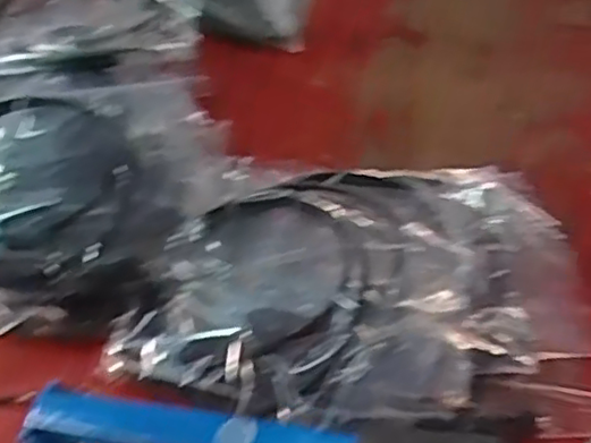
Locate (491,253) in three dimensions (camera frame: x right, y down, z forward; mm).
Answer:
(195, 31, 730)

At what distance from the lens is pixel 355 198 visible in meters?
0.766

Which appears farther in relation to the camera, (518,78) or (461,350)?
(518,78)

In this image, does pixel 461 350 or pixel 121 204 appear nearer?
pixel 461 350

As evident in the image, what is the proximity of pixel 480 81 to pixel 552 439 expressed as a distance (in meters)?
0.453

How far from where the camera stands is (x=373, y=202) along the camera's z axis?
0.765 meters

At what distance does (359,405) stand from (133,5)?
0.661m

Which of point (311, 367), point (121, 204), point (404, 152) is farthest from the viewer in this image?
point (404, 152)

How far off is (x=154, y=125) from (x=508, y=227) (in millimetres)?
399

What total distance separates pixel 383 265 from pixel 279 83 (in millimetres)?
312

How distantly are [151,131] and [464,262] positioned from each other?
1.207ft

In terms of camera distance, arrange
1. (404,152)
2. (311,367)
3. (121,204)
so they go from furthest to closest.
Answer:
(404,152) > (121,204) > (311,367)

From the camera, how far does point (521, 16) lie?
38.20 inches

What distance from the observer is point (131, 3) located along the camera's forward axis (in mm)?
1000

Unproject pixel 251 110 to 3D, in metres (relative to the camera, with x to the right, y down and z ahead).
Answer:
(-0.054, -0.136, 0.872)

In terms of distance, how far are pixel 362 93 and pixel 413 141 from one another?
9.6cm

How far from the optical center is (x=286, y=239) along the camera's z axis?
2.363 ft

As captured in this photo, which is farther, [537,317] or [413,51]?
[413,51]

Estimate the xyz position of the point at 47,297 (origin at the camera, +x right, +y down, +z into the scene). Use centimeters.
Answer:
(-23.5, 7.2, 67.5)

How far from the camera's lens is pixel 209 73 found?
87.8 centimetres

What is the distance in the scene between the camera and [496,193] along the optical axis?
750 mm

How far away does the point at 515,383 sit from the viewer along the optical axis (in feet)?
2.115

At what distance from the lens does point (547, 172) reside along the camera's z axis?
81.5 cm
